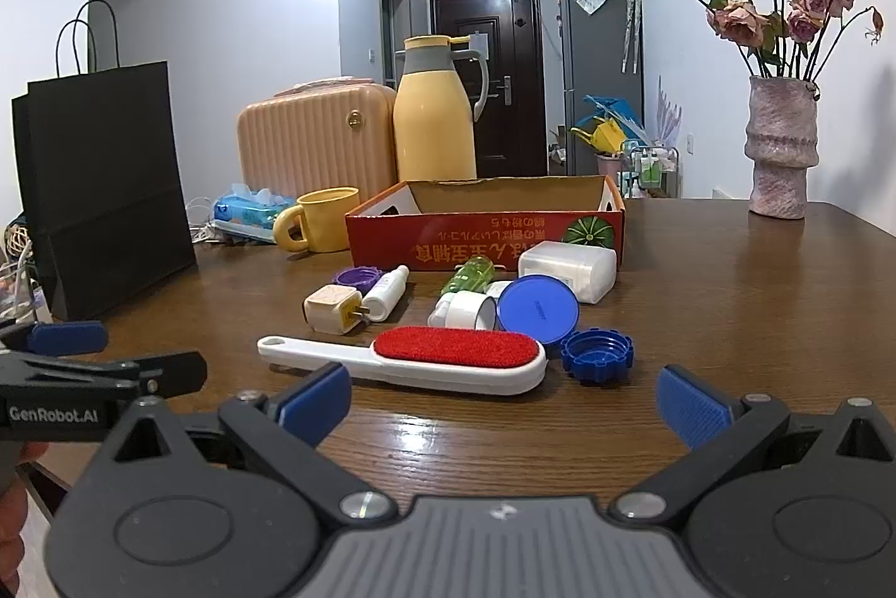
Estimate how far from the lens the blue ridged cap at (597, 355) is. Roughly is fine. 340 mm
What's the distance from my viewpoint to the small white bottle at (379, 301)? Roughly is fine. 425 mm
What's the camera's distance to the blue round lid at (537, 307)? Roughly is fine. 378 mm
